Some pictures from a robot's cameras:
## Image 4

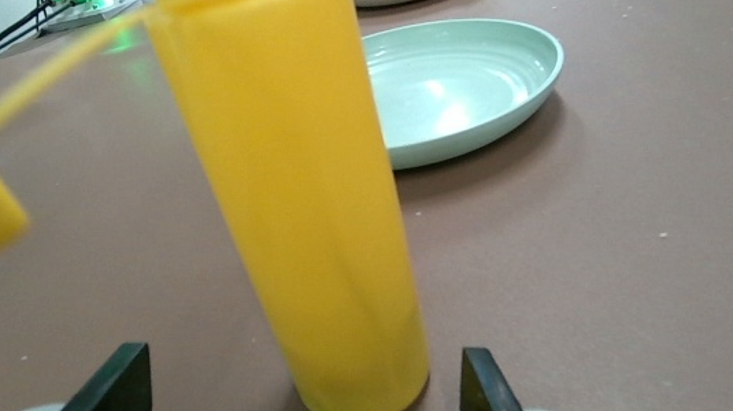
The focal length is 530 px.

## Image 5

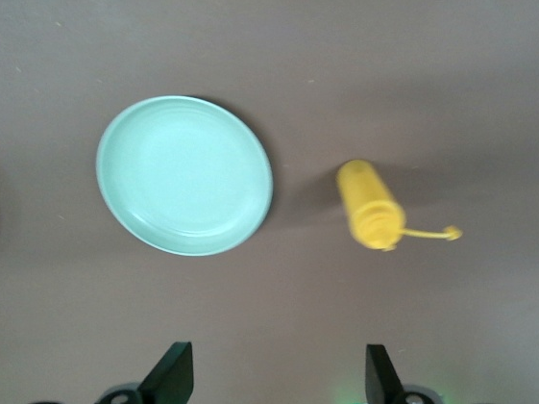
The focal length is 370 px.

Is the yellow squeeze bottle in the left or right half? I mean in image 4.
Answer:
left
